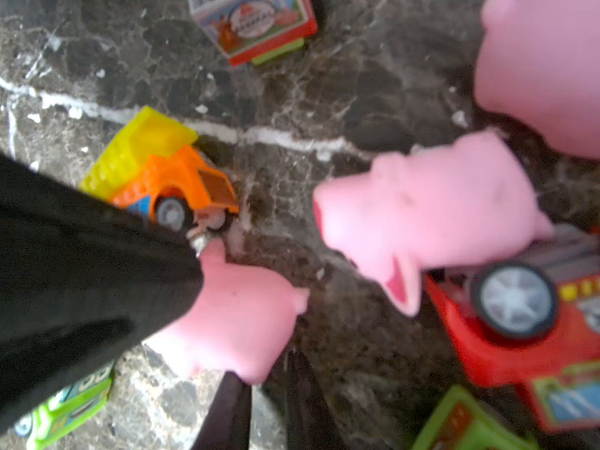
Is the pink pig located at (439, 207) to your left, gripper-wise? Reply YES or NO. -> NO.
